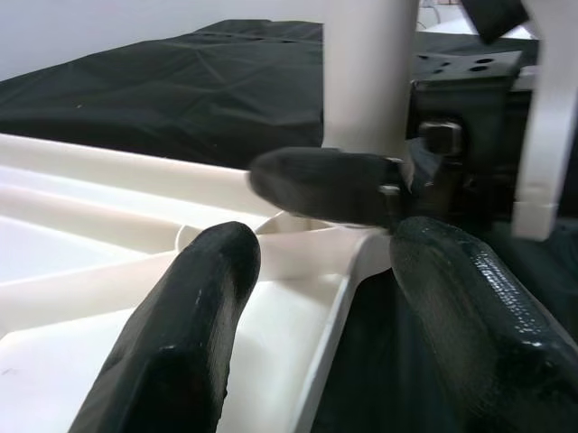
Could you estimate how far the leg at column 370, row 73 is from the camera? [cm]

12.7 cm

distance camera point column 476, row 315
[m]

0.062 m

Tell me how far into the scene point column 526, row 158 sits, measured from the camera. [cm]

10.5 cm

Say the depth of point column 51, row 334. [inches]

6.5 in

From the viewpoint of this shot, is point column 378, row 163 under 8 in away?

yes

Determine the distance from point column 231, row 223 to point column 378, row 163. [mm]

48 mm

